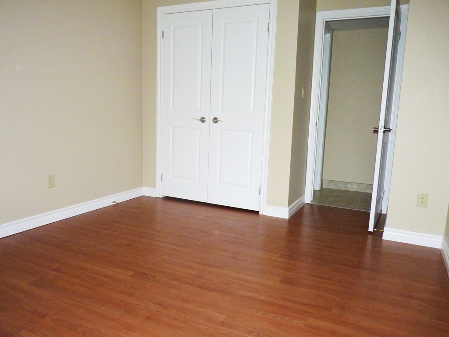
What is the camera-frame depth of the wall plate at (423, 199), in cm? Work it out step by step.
Opposite edges: (422, 192), (422, 207)
Real size across the line of sight ≈ 11.7 cm
Size in pixels = 207 − 192 = 15 px
Focal length ≈ 350 px
Depth = focal length × real size / size in pixels = 350 × 11.7 / 15 = 273.0 cm
